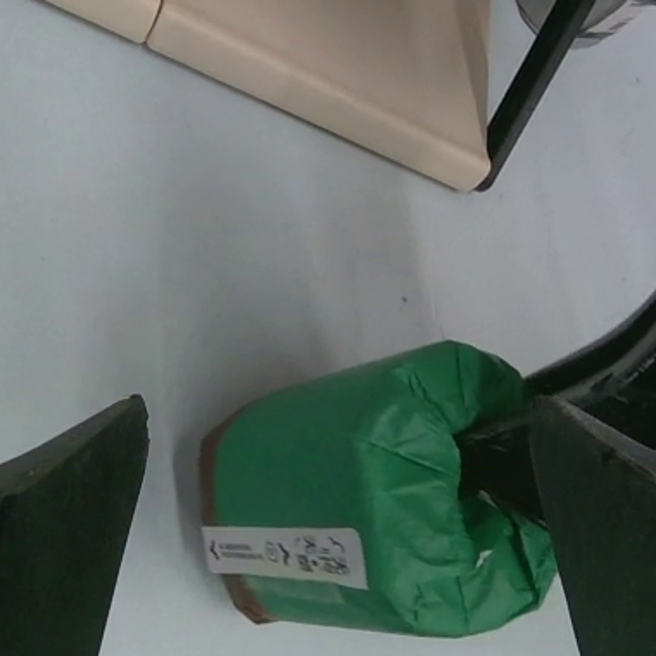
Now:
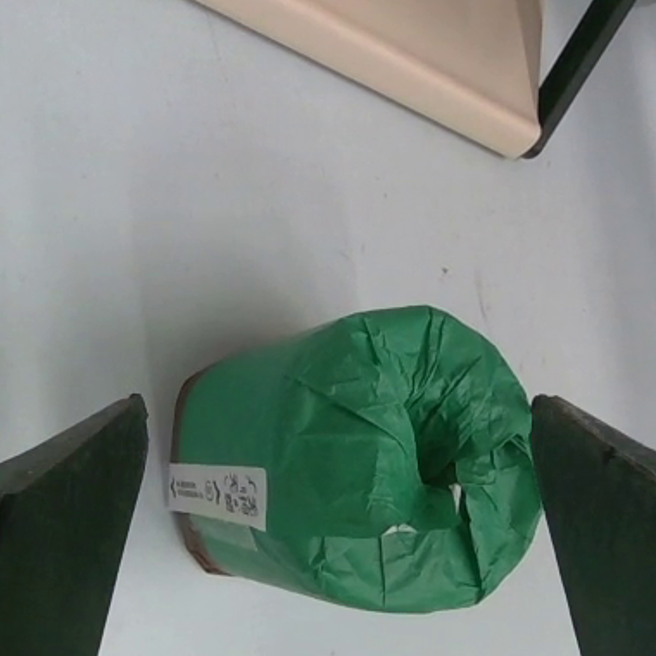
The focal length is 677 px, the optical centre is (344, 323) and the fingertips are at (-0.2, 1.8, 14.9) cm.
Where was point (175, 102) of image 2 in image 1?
[141, 148]
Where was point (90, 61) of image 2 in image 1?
[57, 110]
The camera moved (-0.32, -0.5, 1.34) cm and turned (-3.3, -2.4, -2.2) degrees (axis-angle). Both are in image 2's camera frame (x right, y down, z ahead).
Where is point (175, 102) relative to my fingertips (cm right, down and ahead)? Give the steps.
Match in image 1: (141, 148)
Lens distortion: small
Without the rotation = (141, 148) rotated by (3.3, 2.4, 2.2) degrees = (176, 101)
Shift in x = 176 - 175 = 1 px, too small to triangulate
Estimated depth: about 32.9 cm
Right of the camera = (x - centre x) * depth / focal length = (175 - 344) * 32.9 / 677 = -8.2 cm
Down from the camera = (y - centre y) * depth / focal length = (102 - 323) * 32.9 / 677 = -10.7 cm
From the fingertips = (right, down, depth) - fingertips = (-8.2, -10.7, 32.9) - (-0.2, 1.8, 14.9) = (-8.0, -12.5, 18.0) cm
Between the fingers? no
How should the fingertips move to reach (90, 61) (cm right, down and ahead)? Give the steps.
Match in image 1: (57, 110)
Lens distortion: small
Without the rotation = (57, 110) rotated by (3.3, 2.4, 2.2) degrees = (94, 60)
Shift in x = 94 - 90 = 4 px, too small to triangulate
Estimated depth: about 31.0 cm
Right of the camera = (x - centre x) * depth / focal length = (90 - 344) * 31.0 / 677 = -11.6 cm
Down from the camera = (y - centre y) * depth / focal length = (61 - 323) * 31.0 / 677 = -12.0 cm
From the fingertips = (right, down, depth) - fingertips = (-11.6, -12.0, 31.0) - (-0.2, 1.8, 14.9) = (-11.4, -13.8, 16.1) cm
Between the fingers? no
